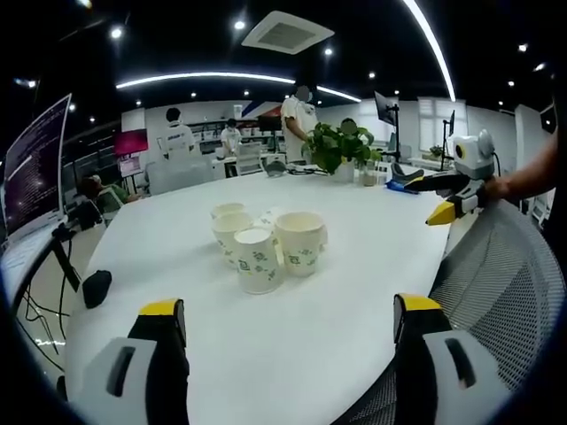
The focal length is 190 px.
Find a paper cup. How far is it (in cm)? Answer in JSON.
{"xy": [299, 234], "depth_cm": 25.3}
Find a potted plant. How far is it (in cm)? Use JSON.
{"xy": [335, 150], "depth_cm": 79.6}
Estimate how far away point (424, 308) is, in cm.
7.3
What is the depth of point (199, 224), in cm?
50.6
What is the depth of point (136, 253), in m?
0.346
